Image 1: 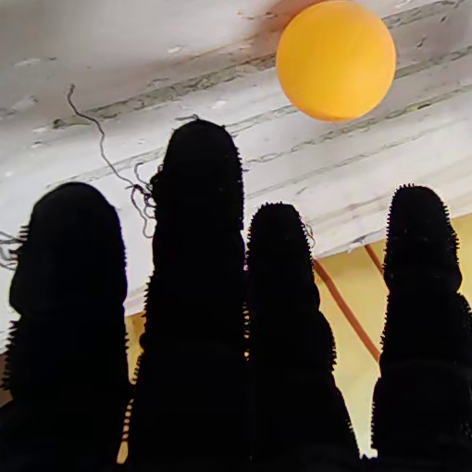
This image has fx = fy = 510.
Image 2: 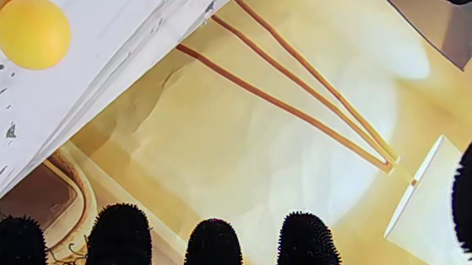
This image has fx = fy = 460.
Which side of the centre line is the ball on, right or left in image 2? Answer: left
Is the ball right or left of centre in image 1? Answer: right
